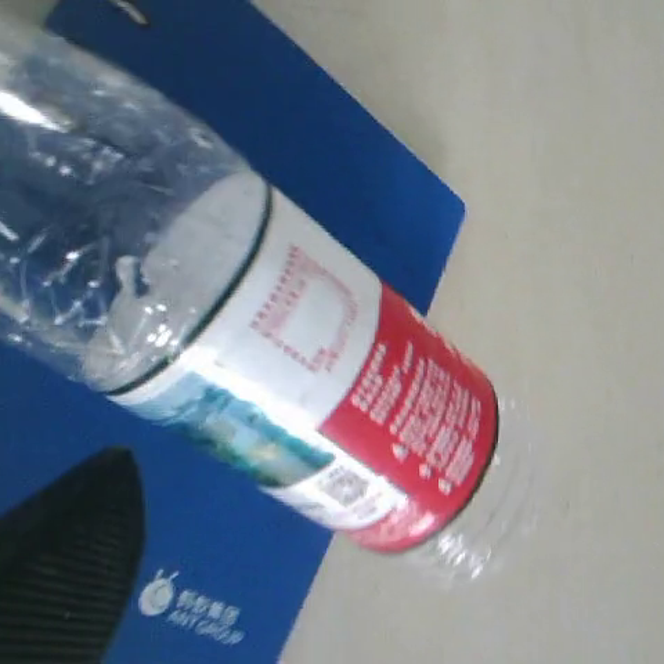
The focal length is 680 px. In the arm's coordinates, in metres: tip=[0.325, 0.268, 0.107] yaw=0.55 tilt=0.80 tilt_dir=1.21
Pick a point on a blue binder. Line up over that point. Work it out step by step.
Blue binder: at (230, 560)
Where the gripper would land: (189, 437)
Offset right in the picture ≈ -0.042 m, ignoring height (the point only appears right of the landing spot because of the viewpoint)
Offset up in the picture ≈ -0.003 m
Picture right, in the arm's axes = (cos(yaw), sin(yaw)) = (cos(0.55), sin(0.55)) = (0.853, 0.523)
Picture up, in the arm's axes = (-sin(yaw), cos(yaw)) = (-0.523, 0.853)
Move = offset right × picture right + offset up × picture up = -0.042 × (0.853, 0.523) + (-0.003) × (-0.523, 0.853) = (-0.034, -0.025) m
New position = tip + move = (0.325, 0.268) + (-0.034, -0.025) = (0.291, 0.243) m
Distance to move = √((-0.034)² + (-0.025)²) = 0.042 m
Lined up to begin with (within 0.02 m)? 0.042 ≥ 0.02, so no
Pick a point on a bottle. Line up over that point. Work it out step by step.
Bottle: at (141, 263)
Where the gripper would land: (189, 437)
Offset right in the picture ≈ -0.037 m
Offset up in the picture ≈ 0.039 m
Picture right, in the arm's axes = (cos(yaw), sin(yaw)) = (cos(0.55), sin(0.55)) = (0.853, 0.523)
Picture up, in the arm's axes = (-sin(yaw), cos(yaw)) = (-0.523, 0.853)
Move = offset right × picture right + offset up × picture up = -0.037 × (0.853, 0.523) + 0.039 × (-0.523, 0.853) = (-0.052, 0.014) m
New position = tip + move = (0.325, 0.268) + (-0.052, 0.014) = (0.273, 0.282) m
Distance to move = √((-0.052)² + 0.014²) = 0.054 m
Lined up to begin with (within 0.02 m)? 0.054 ≥ 0.02, so no
